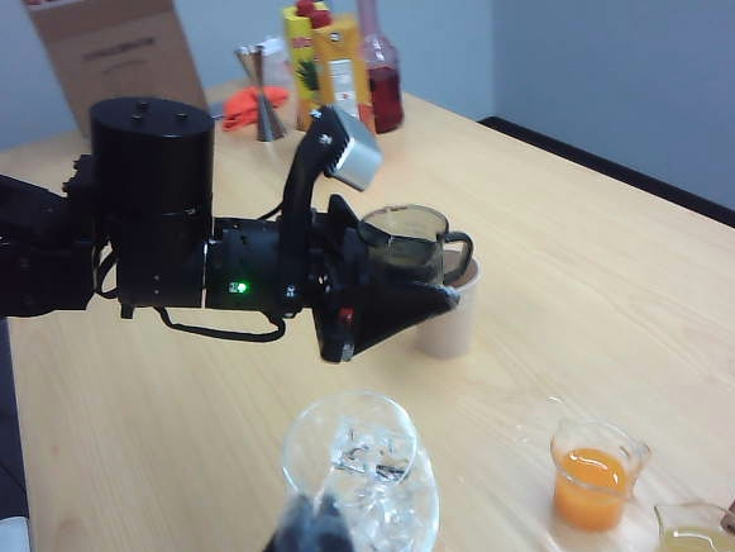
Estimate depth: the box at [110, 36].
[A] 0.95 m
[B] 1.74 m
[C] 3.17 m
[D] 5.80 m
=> [A] 0.95 m
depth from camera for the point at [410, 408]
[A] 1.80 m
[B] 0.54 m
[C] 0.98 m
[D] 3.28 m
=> [B] 0.54 m
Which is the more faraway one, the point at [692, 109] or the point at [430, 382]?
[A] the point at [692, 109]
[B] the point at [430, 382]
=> [A] the point at [692, 109]
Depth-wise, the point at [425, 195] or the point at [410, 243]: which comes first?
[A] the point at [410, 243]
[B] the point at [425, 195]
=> [A] the point at [410, 243]
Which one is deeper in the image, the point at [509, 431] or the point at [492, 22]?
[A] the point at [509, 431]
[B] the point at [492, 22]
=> [B] the point at [492, 22]
